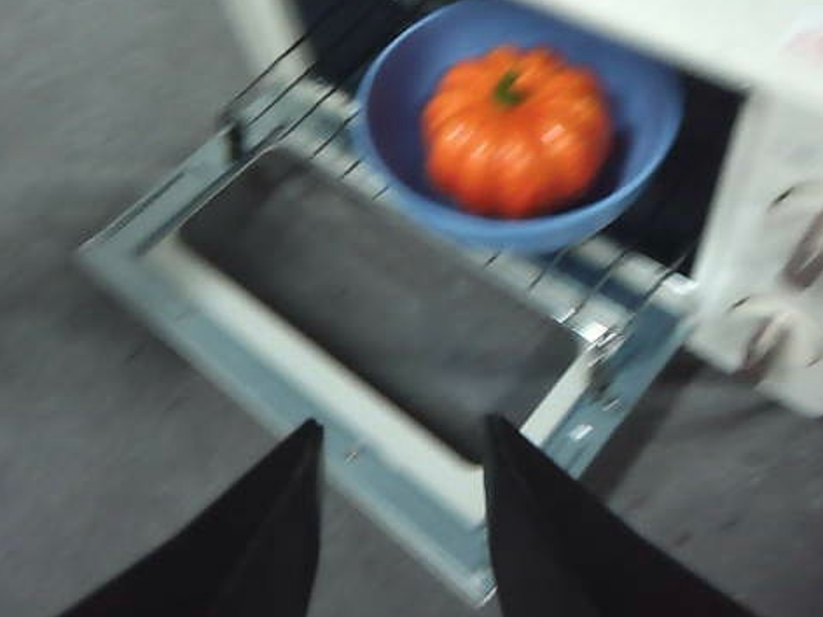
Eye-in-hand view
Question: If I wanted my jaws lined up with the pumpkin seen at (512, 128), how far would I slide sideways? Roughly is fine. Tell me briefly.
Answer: Something like 0.05 m to the right.

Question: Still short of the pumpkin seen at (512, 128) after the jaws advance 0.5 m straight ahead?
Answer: nope

